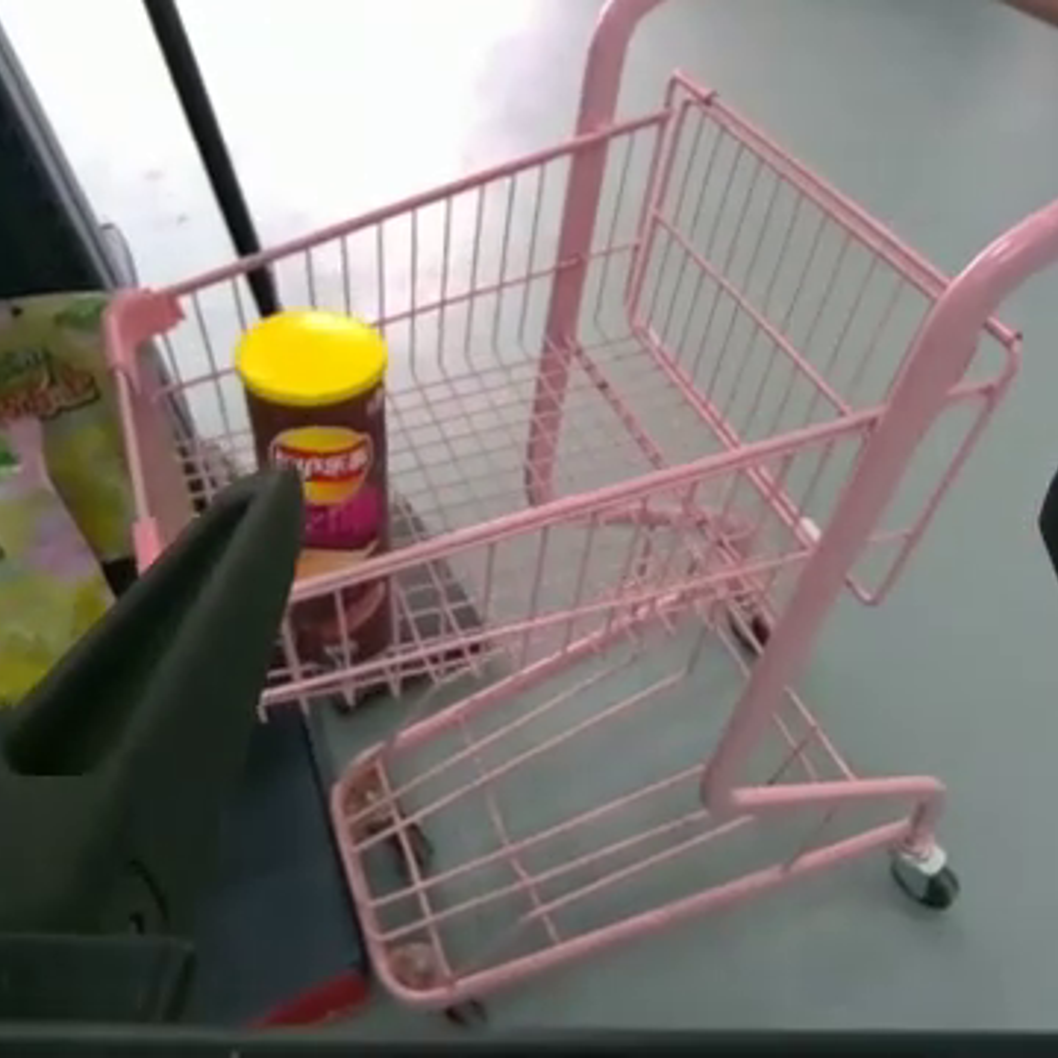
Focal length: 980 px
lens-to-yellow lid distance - 46.7 centimeters
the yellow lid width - 7.3 centimeters
